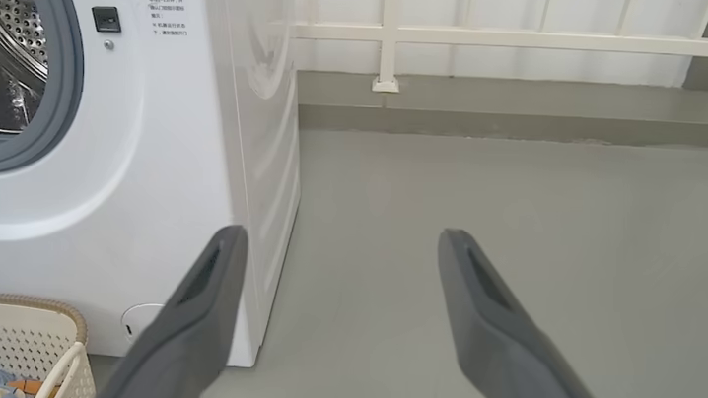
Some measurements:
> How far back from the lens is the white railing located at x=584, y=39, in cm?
111.3 cm
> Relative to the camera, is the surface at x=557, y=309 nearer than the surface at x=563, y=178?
Yes
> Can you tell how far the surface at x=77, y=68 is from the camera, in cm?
40.7 cm
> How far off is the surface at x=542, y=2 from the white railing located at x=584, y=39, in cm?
12.7 cm
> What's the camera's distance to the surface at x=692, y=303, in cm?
74.1 cm
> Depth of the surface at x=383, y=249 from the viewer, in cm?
83.0 cm
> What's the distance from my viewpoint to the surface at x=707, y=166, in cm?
107.8 cm
